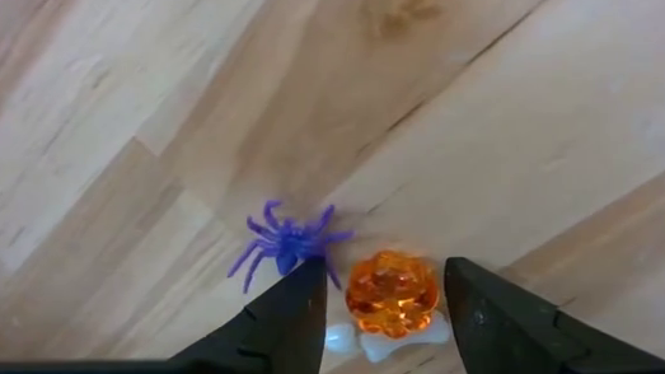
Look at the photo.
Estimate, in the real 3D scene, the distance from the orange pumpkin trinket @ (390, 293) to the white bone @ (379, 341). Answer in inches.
approx. 0.7 inches
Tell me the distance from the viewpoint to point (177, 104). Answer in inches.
approx. 4.1 inches
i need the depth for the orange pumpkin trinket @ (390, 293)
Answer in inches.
approx. 4.2 inches
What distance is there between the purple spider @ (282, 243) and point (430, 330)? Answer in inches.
approx. 1.9 inches
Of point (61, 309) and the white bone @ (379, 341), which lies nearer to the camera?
the white bone @ (379, 341)
